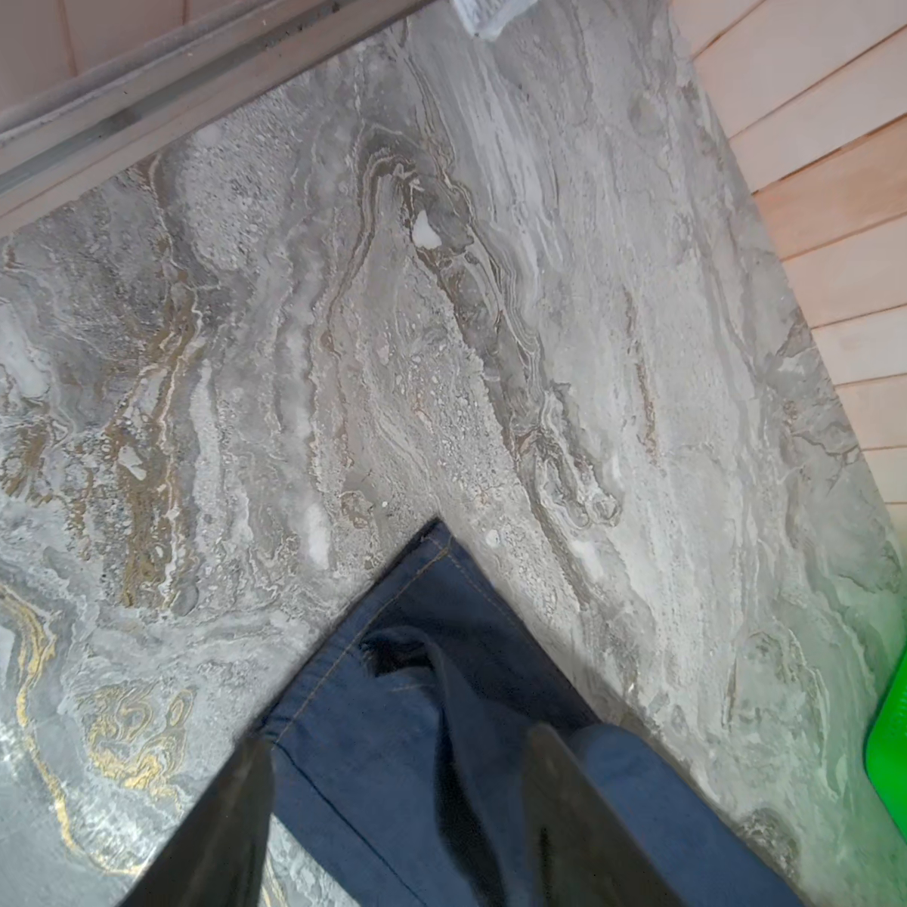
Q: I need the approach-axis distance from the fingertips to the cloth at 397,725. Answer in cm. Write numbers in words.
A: Fourteen centimetres
